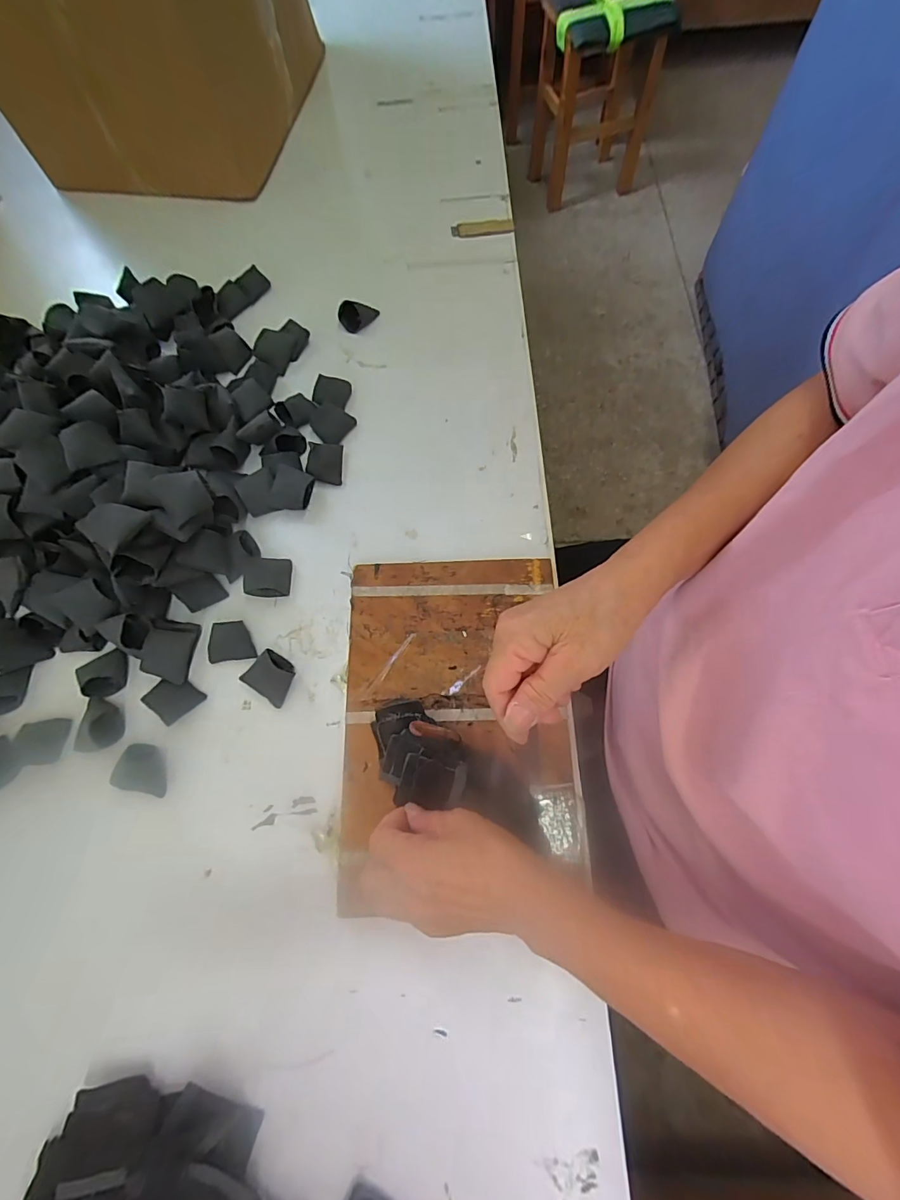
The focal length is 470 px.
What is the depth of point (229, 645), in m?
0.404
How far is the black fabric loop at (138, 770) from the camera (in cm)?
37.8
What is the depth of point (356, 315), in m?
0.512
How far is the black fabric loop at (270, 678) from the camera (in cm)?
39.6
